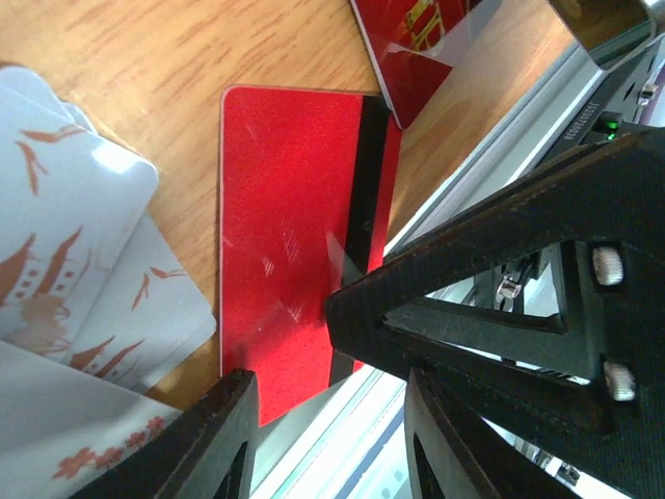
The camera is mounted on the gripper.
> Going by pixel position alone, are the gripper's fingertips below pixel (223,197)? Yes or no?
Yes
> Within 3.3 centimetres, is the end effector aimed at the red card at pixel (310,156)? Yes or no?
No
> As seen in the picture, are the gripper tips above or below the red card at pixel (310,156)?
Below
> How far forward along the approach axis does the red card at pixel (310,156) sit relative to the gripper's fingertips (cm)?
1.7
